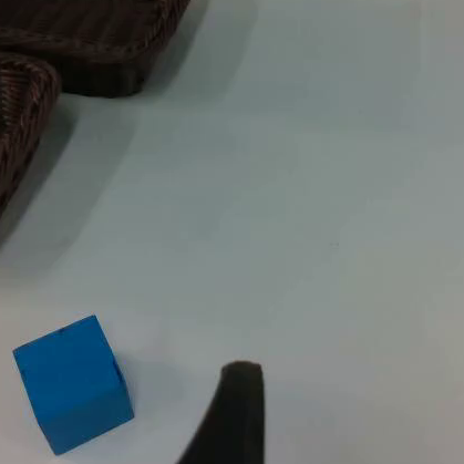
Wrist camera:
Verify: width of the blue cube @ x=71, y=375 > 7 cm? no
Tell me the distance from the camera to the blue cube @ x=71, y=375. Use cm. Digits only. 37.3
